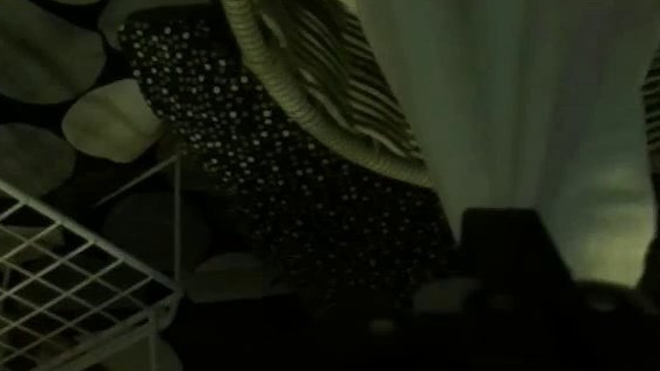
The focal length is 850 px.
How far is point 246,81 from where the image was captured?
21.16 inches

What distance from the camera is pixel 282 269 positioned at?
670mm

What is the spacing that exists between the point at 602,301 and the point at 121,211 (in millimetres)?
689

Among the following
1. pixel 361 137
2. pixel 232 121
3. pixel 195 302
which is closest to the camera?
pixel 361 137

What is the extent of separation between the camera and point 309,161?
22.32 inches

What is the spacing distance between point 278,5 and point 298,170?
11.05 inches

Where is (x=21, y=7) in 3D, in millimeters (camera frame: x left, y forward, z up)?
(211, 584, 122)

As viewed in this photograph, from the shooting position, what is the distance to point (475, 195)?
0.548ft

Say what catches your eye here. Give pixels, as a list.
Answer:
- gathered cloth (488, 6)

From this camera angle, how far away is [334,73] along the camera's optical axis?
1.068ft

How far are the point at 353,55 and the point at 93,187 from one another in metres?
0.453

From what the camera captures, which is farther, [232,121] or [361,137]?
[232,121]

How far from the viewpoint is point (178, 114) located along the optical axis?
574 mm

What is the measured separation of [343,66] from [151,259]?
523mm

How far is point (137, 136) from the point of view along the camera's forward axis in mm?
697

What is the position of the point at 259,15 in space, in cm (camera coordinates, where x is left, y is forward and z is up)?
(2.3, 27.5, 5.5)

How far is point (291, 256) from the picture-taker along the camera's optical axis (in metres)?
0.649
